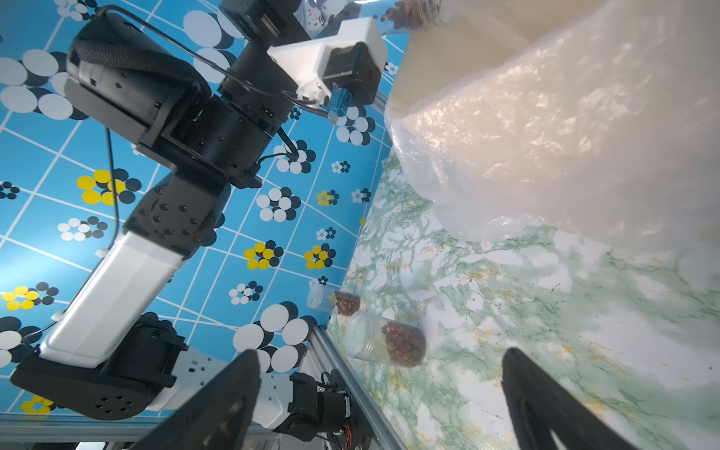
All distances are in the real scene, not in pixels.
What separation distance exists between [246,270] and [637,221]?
2.504 feet

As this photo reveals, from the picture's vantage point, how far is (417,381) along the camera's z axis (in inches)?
15.81

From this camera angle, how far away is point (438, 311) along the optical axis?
0.42 metres

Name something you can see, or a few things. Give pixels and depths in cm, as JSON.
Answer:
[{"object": "plastic-lined bin", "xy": [546, 135], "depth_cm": 10.7}]

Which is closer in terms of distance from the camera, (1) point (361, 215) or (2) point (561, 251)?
(2) point (561, 251)

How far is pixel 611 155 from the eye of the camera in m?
0.10

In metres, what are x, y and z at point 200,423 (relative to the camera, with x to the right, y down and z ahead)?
(-0.049, 0.054, 0.071)

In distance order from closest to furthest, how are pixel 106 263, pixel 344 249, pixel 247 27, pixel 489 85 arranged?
pixel 489 85 < pixel 247 27 < pixel 106 263 < pixel 344 249

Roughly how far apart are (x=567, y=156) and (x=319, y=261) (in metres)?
0.74

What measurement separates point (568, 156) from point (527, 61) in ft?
0.13

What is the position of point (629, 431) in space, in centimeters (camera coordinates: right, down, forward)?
(21.9, 17.0, 21.5)

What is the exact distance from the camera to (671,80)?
0.08 m

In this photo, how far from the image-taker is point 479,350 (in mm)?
341

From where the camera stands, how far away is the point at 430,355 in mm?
401

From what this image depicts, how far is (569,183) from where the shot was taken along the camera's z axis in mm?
112

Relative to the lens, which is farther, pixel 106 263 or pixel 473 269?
pixel 473 269

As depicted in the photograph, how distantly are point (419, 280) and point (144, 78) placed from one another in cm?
43.9

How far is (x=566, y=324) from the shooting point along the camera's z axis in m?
0.28
